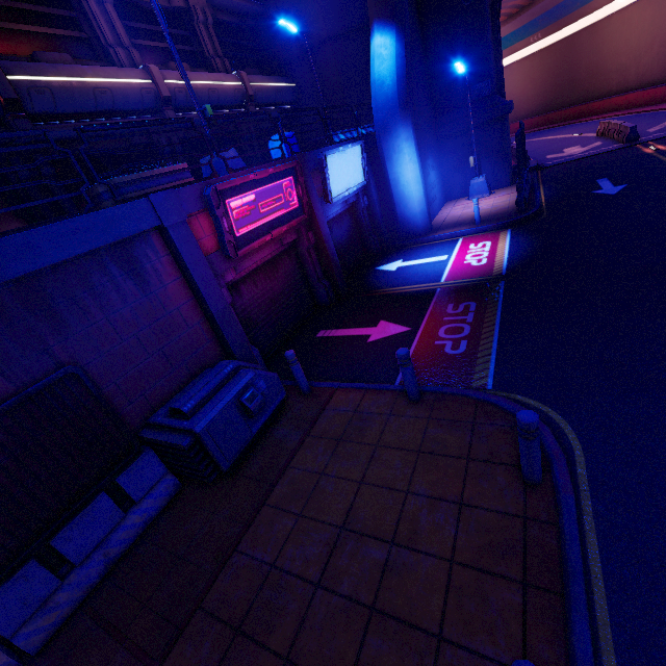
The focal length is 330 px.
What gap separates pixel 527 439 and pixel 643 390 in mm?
2737

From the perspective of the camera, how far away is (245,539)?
473cm

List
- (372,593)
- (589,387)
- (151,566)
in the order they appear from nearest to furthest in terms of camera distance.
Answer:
1. (372,593)
2. (151,566)
3. (589,387)

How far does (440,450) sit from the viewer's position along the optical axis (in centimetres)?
498

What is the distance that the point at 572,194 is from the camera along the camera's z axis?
1421 cm

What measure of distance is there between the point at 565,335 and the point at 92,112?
47.6 ft

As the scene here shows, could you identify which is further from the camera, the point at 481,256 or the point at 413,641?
the point at 481,256

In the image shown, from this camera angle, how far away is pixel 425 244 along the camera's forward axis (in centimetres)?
1473

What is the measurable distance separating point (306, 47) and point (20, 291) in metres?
19.0

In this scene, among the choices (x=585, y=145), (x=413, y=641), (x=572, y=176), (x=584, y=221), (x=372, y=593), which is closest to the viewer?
(x=413, y=641)

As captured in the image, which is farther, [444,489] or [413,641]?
[444,489]

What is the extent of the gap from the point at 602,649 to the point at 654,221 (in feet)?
37.4

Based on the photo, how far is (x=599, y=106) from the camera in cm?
3247

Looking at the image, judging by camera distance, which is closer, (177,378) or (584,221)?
(177,378)

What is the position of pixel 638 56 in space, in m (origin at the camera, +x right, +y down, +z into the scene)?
(25.80, -23.33, 28.12)

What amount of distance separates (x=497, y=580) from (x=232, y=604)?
306 centimetres

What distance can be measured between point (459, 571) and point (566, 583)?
3.21 ft

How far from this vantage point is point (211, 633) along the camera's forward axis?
12.5 ft

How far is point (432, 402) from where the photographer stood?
5.90 m

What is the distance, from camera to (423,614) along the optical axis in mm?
3361

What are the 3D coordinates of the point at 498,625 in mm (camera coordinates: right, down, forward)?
(1550, 2735, 3109)

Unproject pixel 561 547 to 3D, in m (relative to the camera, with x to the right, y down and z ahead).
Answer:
(2.39, 2.25, 3.48)

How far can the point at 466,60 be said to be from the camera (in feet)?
54.5
